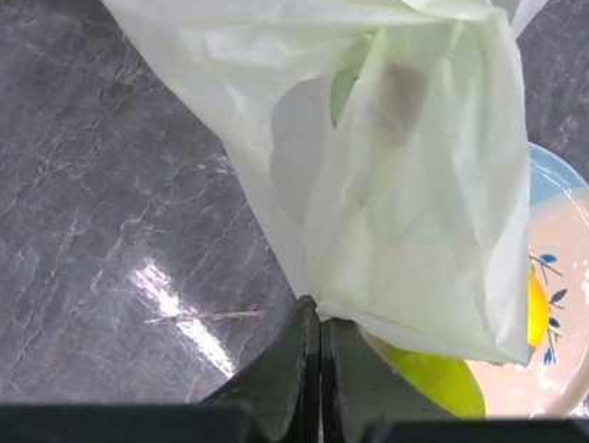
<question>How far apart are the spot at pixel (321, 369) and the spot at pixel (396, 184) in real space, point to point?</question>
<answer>5 cm</answer>
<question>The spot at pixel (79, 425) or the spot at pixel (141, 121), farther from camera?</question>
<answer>The spot at pixel (141, 121)</answer>
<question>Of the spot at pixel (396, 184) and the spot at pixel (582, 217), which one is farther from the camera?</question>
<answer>The spot at pixel (582, 217)</answer>
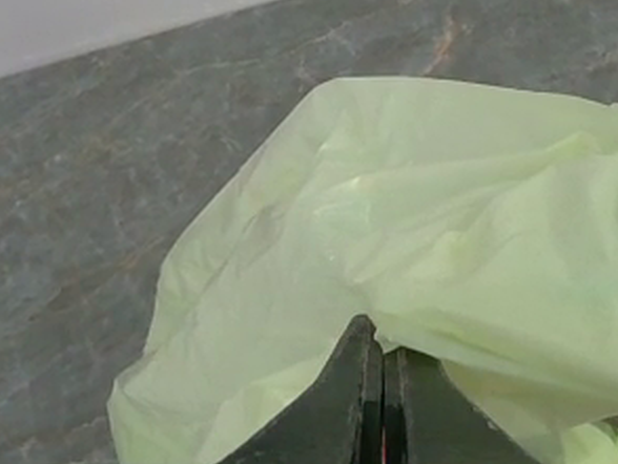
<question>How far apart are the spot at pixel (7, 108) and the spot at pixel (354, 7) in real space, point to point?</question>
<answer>26 cm</answer>
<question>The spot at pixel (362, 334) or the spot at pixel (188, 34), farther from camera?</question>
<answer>The spot at pixel (188, 34)</answer>
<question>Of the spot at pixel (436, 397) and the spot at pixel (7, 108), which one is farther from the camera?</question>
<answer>The spot at pixel (7, 108)</answer>
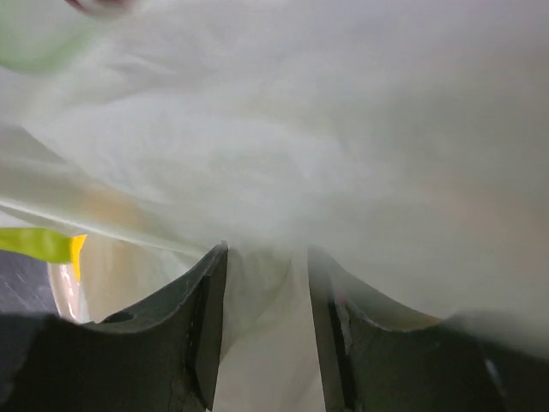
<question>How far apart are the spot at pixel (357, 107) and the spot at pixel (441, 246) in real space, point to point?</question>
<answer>11 cm</answer>
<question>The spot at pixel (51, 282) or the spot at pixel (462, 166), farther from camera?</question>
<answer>The spot at pixel (51, 282)</answer>
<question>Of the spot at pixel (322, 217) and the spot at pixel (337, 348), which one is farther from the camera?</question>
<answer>The spot at pixel (322, 217)</answer>
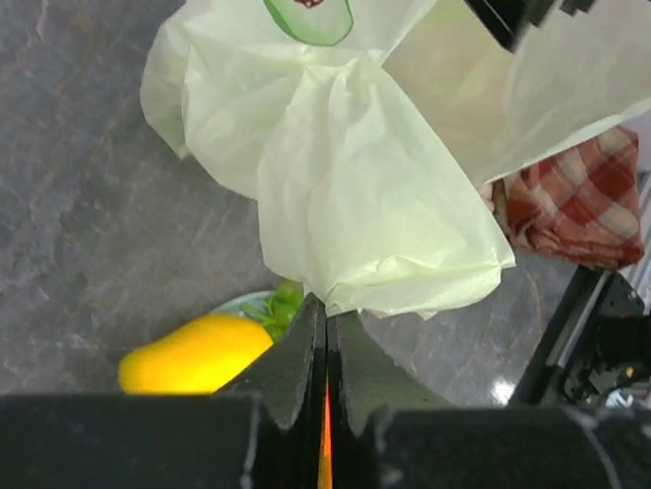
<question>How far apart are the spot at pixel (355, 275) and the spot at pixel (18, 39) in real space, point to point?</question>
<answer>42 cm</answer>
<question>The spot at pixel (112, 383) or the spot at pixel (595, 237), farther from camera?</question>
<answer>The spot at pixel (595, 237)</answer>
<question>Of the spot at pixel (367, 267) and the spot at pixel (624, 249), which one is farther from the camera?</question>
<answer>The spot at pixel (624, 249)</answer>
